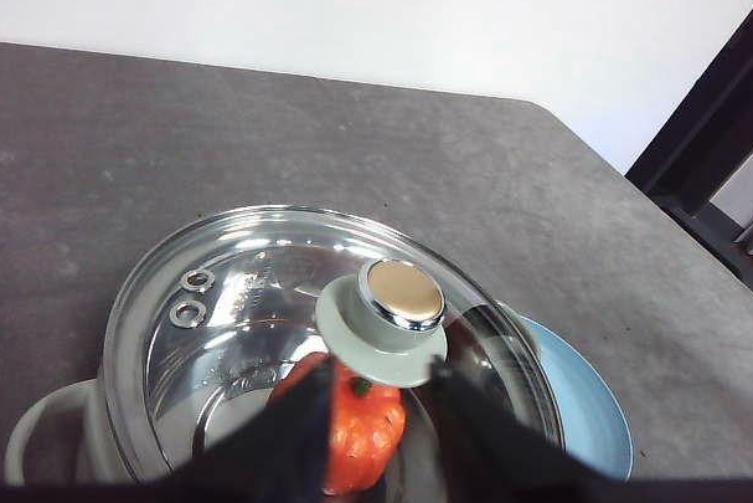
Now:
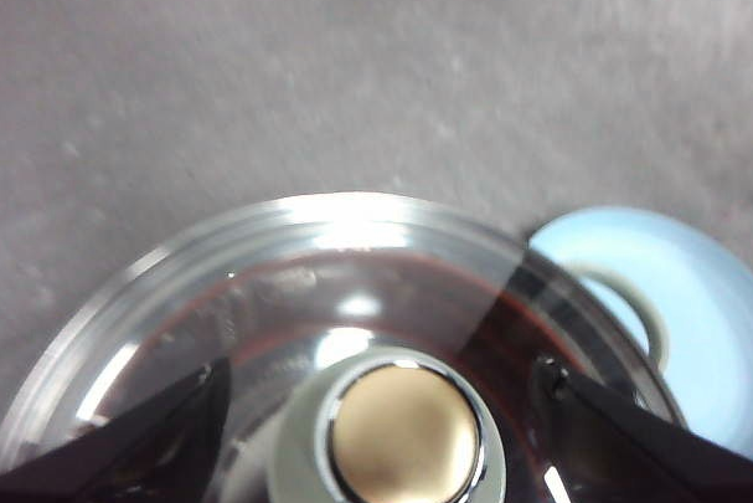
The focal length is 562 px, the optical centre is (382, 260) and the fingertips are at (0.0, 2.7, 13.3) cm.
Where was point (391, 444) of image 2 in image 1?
[399, 289]
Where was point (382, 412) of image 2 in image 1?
[394, 277]
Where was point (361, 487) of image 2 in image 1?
[384, 301]
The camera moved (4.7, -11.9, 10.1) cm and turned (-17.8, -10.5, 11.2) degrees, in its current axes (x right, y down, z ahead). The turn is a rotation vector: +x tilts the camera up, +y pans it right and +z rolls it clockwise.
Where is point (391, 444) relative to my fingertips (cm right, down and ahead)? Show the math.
Match in image 1: (399, 289)
Lens distortion: small
Without the rotation = (399, 289) rotated by (17.8, 10.5, -11.2) degrees = (494, 95)
Shift in y = 95 - 444 = -349 px
Pixels from centre = 95 - 260 = -165 px
Depth = (focal length * move down - pixels from centre * move ahead) / shift = (562 * (-11.9) - (-165) * 10.1) / (-349) = (-6687.8 - (-1666.5)) / (-349) = -5021.3 / (-349) = 14.4 cm
Right of the camera = (x - centre x) * depth / focal length = (391 - 382) * 14.4 / 562 = 0.2 cm
Down from the camera = (y - centre y) * depth / focal length = (444 - 260) * 14.4 / 562 = 4.7 cm
From the fingertips = (right, down, depth) - fingertips = (0.2, 4.7, 14.4) - (0.0, 2.7, 13.3) = (0.2, 2.0, 1.1) cm
Between the fingers? no
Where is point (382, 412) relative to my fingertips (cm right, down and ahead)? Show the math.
Match in image 1: (394, 277)
Lens distortion: small
Without the rotation = (394, 277) rotated by (17.8, 10.5, -11.2) degrees = (487, 84)
Shift in y = 84 - 412 = -328 px
Pixels from centre = 84 - 260 = -176 px
Depth = (focal length * move down - pixels from centre * move ahead) / shift = (562 * (-11.9) - (-176) * 10.1) / (-328) = (-6687.8 - (-1777.6)) / (-328) = -4910.2 / (-328) = 15.0 cm
Right of the camera = (x - centre x) * depth / focal length = (382 - 382) * 15.0 / 562 = 0.0 cm
Down from the camera = (y - centre y) * depth / focal length = (412 - 260) * 15.0 / 562 = 4.1 cm
From the fingertips = (right, down, depth) - fingertips = (0.0, 4.1, 15.0) - (0.0, 2.7, 13.3) = (0.0, 1.4, 1.7) cm
Between the fingers? no
